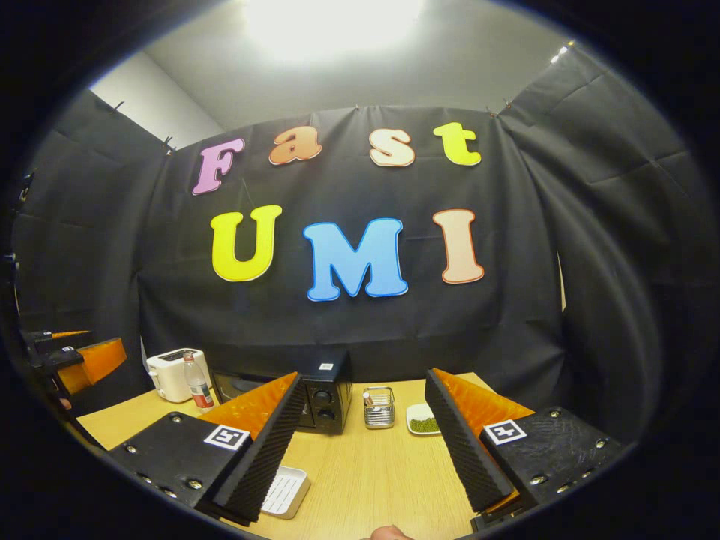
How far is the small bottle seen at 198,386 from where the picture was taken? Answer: 45.4 cm
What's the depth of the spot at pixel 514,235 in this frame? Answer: 76.8 cm
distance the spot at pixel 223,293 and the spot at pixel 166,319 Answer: 38.8 cm
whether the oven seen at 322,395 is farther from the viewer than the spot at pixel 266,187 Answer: no
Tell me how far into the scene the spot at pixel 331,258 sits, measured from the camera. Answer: 81.7 cm
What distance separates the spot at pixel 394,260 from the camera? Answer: 80.6 cm
